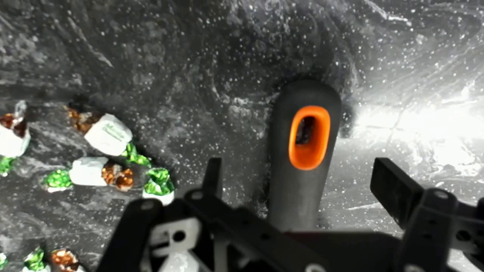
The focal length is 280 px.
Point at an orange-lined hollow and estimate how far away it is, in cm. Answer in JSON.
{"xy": [306, 153], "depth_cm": 15.7}
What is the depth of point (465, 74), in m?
0.157
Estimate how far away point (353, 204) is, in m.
0.208
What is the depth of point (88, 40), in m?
0.148
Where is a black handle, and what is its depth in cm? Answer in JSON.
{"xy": [300, 172], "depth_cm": 15.7}
